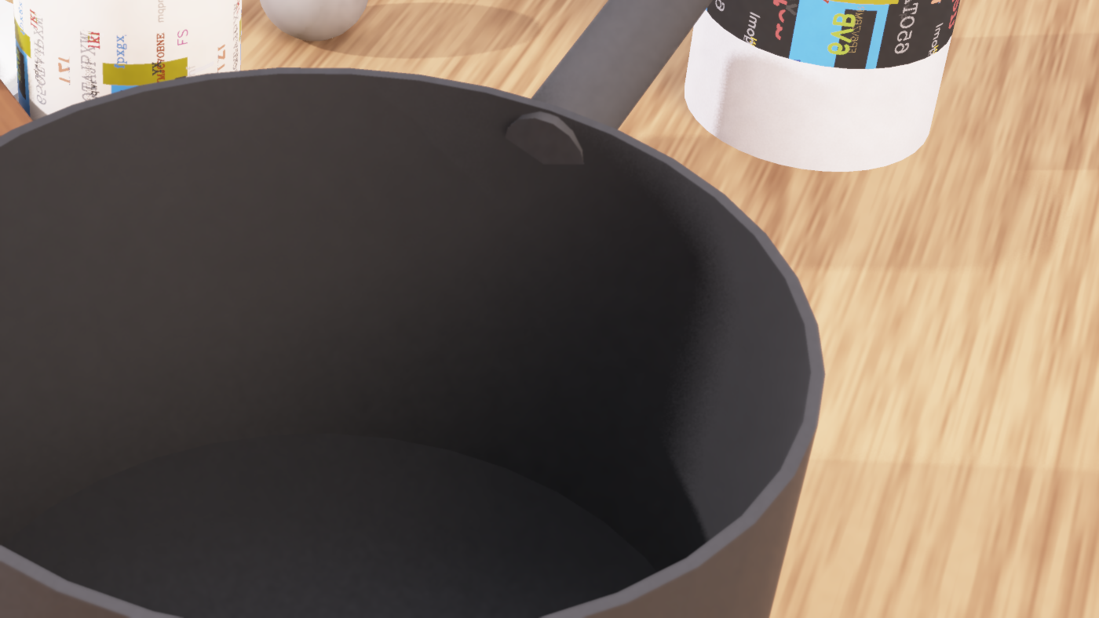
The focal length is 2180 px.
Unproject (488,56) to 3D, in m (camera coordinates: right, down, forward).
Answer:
(-0.022, -0.091, 0.779)

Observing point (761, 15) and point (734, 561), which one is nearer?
point (734, 561)

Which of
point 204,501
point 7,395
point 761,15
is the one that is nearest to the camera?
point 7,395

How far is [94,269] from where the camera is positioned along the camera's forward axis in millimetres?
532

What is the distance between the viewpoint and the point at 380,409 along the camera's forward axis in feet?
1.930

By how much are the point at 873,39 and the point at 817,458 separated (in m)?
0.165

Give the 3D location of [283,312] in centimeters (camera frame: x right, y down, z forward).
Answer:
(-6.9, 0.1, 56.8)

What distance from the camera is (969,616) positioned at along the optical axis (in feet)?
1.851

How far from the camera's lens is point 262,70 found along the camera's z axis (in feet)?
1.733

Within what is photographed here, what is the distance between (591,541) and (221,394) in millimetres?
105

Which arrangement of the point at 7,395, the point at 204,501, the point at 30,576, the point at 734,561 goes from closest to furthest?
1. the point at 30,576
2. the point at 734,561
3. the point at 7,395
4. the point at 204,501

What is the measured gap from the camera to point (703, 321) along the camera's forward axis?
516 millimetres

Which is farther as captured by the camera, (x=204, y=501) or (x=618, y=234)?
(x=204, y=501)

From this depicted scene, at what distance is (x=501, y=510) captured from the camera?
574mm

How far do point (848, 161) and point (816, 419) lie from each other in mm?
310

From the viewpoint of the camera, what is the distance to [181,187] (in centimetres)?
53.5

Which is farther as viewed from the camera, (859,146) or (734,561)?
(859,146)

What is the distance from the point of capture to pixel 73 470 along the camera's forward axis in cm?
55.9

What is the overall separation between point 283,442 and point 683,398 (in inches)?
4.71

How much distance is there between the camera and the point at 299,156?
21.33 inches

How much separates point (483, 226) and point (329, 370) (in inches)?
2.52

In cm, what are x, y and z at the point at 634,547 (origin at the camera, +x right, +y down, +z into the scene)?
(2.2, 6.2, 56.7)

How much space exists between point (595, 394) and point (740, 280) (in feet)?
0.240
